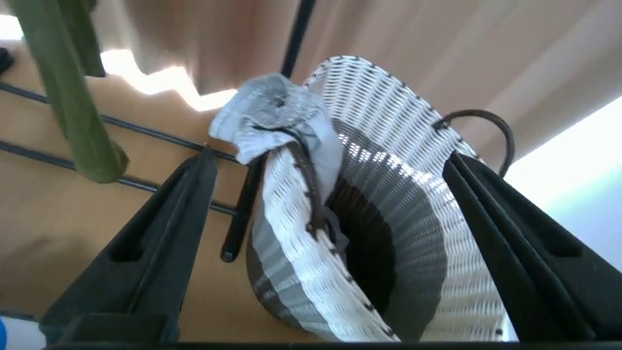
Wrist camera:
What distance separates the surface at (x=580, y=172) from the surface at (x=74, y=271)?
about 1245 mm

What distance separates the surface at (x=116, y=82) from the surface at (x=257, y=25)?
about 425 mm

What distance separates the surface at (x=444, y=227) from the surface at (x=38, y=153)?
about 904 mm

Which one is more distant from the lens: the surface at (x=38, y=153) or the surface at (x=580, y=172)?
the surface at (x=580, y=172)

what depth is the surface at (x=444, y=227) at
about 596 mm

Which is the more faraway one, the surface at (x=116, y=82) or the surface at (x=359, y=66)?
the surface at (x=116, y=82)

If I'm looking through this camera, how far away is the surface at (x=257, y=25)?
about 789 mm

